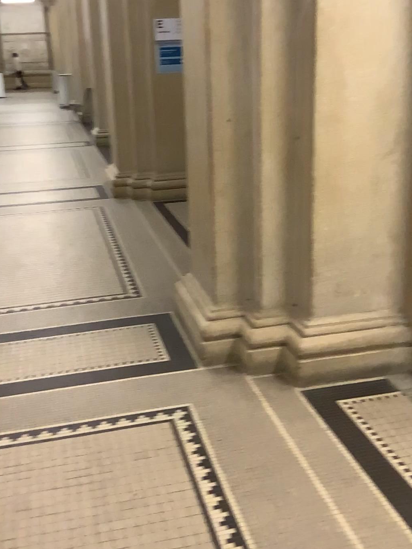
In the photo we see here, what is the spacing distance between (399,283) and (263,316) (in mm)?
648

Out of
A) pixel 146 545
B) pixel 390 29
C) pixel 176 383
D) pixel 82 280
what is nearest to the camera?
pixel 146 545

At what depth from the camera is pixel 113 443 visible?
2598 millimetres

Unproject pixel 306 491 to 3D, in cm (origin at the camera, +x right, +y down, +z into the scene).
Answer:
(35, 75, 230)

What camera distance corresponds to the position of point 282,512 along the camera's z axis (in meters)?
2.20

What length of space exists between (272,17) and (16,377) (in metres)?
2.04

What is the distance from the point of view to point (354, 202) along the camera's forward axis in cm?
286

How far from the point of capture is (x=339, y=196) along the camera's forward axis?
2830mm

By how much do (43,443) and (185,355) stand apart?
3.07 ft

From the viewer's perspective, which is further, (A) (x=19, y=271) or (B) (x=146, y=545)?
(A) (x=19, y=271)

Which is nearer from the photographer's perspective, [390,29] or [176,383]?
[390,29]

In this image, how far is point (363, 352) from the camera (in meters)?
3.02

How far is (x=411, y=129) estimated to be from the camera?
2811mm

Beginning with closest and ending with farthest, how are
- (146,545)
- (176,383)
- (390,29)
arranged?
(146,545) → (390,29) → (176,383)

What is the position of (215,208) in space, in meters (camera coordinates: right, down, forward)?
(0.05, -0.31, 3.02)

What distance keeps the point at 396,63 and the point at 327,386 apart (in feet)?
4.74

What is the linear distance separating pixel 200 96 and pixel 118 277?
181 cm

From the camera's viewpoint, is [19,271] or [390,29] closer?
[390,29]

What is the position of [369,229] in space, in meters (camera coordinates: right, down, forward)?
(0.73, -0.20, 2.91)

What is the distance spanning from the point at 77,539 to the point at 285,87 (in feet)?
6.28

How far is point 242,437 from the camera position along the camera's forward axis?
103 inches

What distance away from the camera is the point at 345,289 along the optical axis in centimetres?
299

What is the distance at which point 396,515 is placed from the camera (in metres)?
2.18
